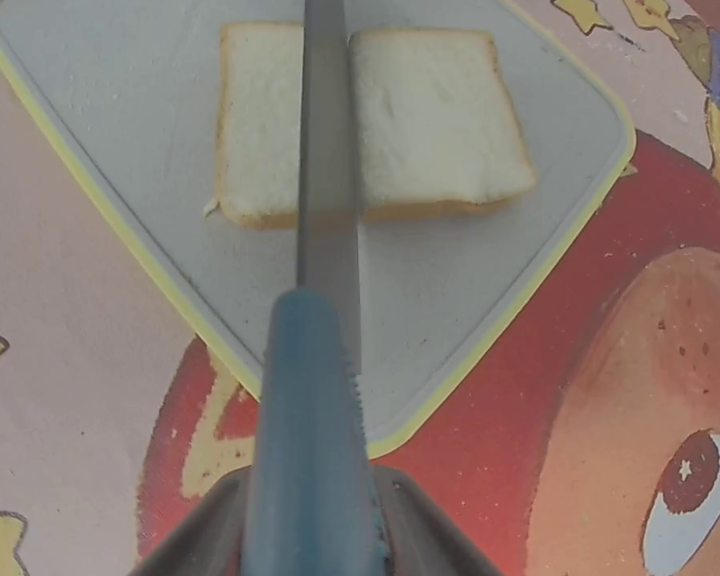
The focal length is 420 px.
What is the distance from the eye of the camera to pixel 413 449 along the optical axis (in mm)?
129

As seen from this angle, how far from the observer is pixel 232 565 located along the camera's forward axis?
6.2 centimetres

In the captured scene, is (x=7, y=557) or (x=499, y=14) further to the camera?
(x=499, y=14)

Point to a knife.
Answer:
(327,253)

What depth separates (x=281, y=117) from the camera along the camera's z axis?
12.7 cm

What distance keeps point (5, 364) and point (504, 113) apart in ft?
0.638

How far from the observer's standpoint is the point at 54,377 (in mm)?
111

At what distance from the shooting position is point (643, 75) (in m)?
0.189

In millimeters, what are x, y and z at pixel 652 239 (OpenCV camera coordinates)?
(130, -20, 165)

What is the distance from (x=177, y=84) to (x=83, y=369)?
10.6cm

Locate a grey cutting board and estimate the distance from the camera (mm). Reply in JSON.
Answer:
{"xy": [113, 59], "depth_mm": 132}

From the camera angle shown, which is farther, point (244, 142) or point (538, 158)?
point (538, 158)

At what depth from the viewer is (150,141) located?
0.129 meters

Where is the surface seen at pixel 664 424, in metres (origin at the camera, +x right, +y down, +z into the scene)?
(0.125, 0.057, 0.148)

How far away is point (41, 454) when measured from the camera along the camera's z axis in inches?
4.16

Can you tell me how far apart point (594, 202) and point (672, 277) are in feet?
0.176

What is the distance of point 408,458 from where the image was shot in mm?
128
